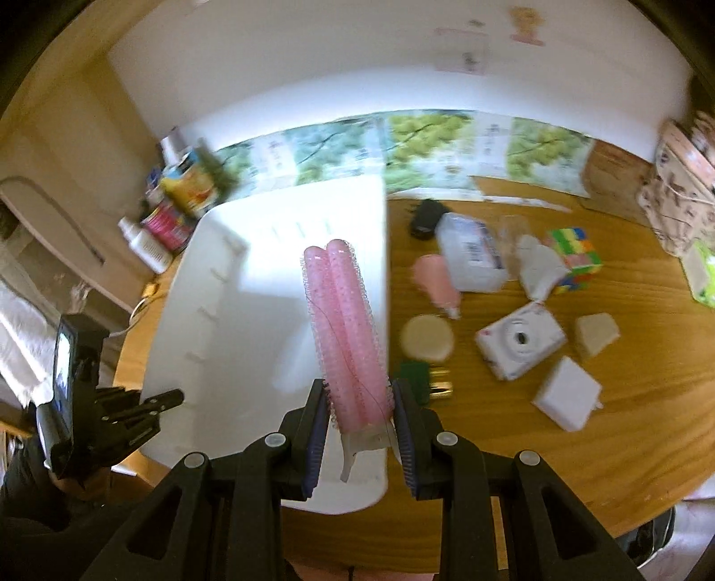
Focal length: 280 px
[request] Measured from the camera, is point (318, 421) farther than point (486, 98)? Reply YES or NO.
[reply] NO
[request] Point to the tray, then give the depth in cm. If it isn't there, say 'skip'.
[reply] (250, 313), 33 centimetres
